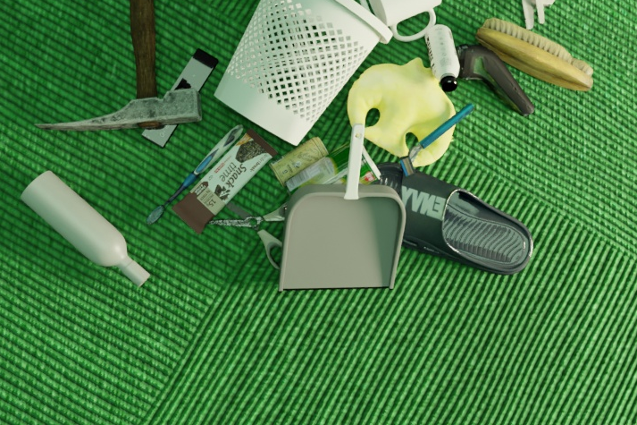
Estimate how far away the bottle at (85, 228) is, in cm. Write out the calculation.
Edge pixels: (31, 181), (145, 281)
Actual size across the view ≈ 20.4 cm
Apparent size = √((145 - 31)² + (281 - 181)²) = 152 px
Focal length ≈ 820 px
Depth = focal length × actual size / apparent size = 820 × 20.4 / 152 = 110.1 cm
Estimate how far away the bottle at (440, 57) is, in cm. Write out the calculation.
Edge pixels: (435, 24), (451, 91)
Actual size across the view ≈ 10.1 cm
Apparent size = √((451 - 435)² + (91 - 24)²) = 69 px
Depth = focal length × actual size / apparent size = 820 × 10.1 / 69 = 120.0 cm
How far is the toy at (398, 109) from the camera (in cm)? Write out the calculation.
Edge pixels: (346, 109), (456, 109)
Actual size across the view ≈ 15.9 cm
Apparent size = 456 - 346 = 110 px
Depth = focal length × actual size / apparent size = 820 × 15.9 / 110 = 118.5 cm
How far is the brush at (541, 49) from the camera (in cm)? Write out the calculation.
Edge pixels: (478, 28), (593, 83)
Actual size across the view ≈ 19.2 cm
Apparent size = √((593 - 478)² + (83 - 28)²) = 127 px
Depth = focal length × actual size / apparent size = 820 × 19.2 / 127 = 124.0 cm
